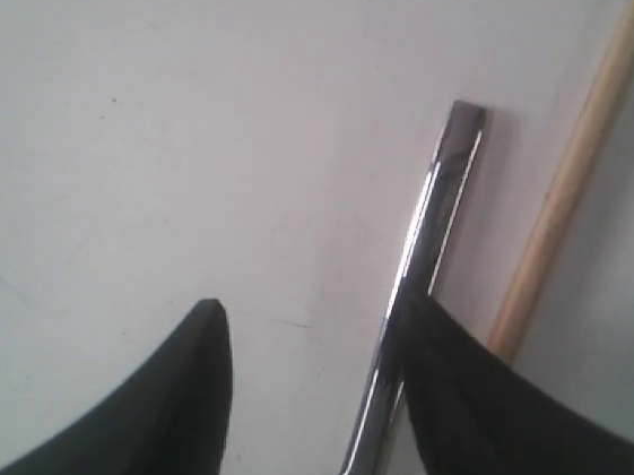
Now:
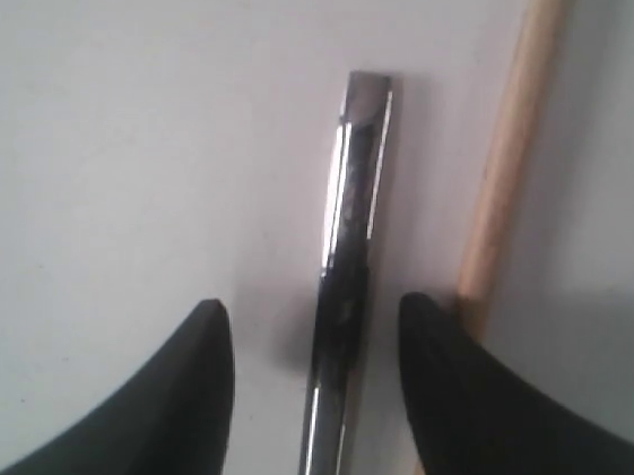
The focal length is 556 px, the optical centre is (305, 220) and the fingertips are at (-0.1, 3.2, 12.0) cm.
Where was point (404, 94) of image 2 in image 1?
[493, 124]
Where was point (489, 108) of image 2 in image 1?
[560, 145]
